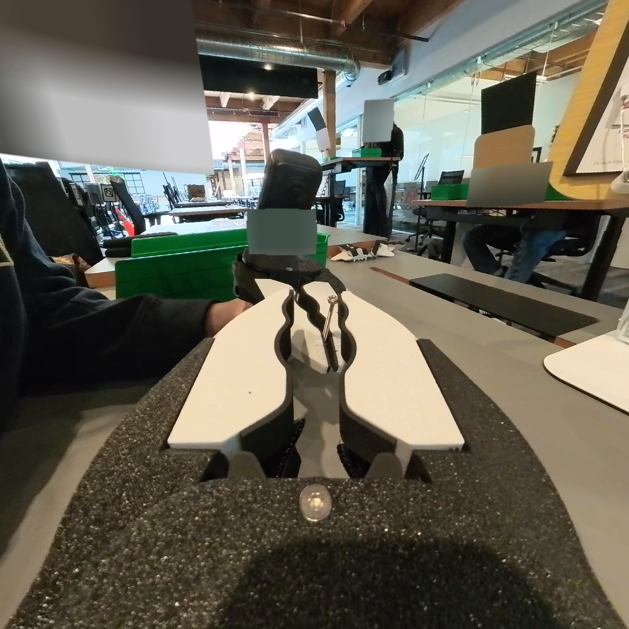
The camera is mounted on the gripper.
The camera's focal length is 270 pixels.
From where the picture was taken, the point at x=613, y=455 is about 0.2 m away.
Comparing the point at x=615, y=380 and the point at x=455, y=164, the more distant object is the point at x=455, y=164.
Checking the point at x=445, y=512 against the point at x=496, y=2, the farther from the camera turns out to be the point at x=496, y=2.
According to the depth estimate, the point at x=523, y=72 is 3.9 m from the camera.
